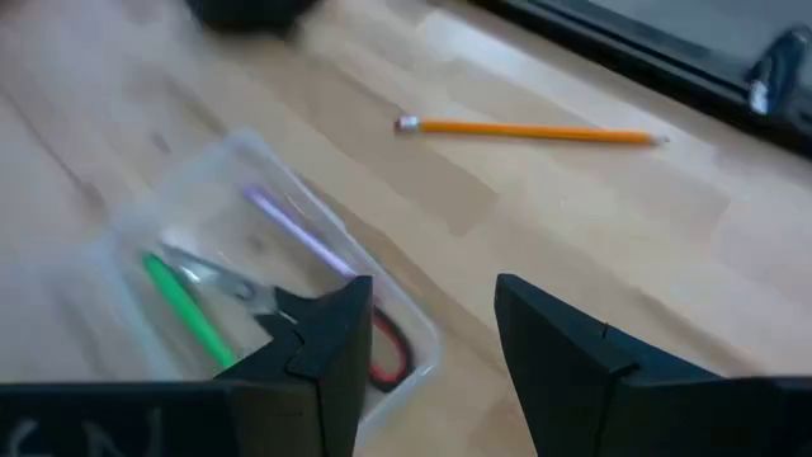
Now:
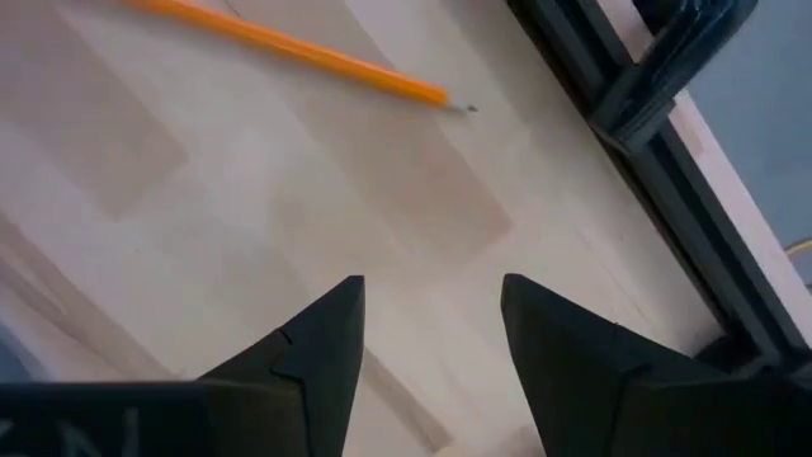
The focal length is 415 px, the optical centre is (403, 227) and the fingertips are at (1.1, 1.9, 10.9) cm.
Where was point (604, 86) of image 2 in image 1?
[746, 100]
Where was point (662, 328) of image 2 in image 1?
out of view
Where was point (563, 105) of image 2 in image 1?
[727, 128]
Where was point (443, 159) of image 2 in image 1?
[661, 170]
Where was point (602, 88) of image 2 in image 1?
[745, 102]
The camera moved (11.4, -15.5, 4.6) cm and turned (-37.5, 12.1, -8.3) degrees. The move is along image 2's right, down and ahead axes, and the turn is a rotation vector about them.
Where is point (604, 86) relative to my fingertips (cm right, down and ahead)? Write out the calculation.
Same point in image 1: (746, 100)
Lens distortion: small
With the camera's turn undone = (746, 100) rotated by (37.5, -12.1, 8.3) degrees = (777, -193)
Shift in y = -193 − 86 = -279 px
Pixels from centre = -193 − 227 = -420 px
Depth = (focal length × move down − pixels from centre × move ahead) / shift = (415 × (-15.5) − (-420) × 4.6) / (-279) = (-6432.5 − (-1932)) / (-279) = -4500.5 / (-279) = 16.1 cm
Right of the camera = (x − centre x) × depth / focal length = (604 − 403) × 16.1 / 415 = 7.8 cm
Down from the camera = (y − centre y) × depth / focal length = (86 − 227) × 16.1 / 415 = -5.5 cm
Offset = (right, down, depth) − fingertips = (7.8, -5.5, 16.1) − (1.1, 1.9, 10.9) = (6.7, -7.4, 5.2) cm
Between the fingers? no
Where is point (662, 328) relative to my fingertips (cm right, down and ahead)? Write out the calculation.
Same point in image 1: out of view, so can't triangulate
Estimated depth ≈ 20.6 cm
Right of the camera ≈ 13.1 cm
Down from the camera ≈ 5.1 cm
Offset = (right, down, depth) − fingertips = (13.1, 5.1, 20.6) − (1.1, 1.9, 10.9) = (12.0, 3.2, 9.7) cm
Between the fingers? no
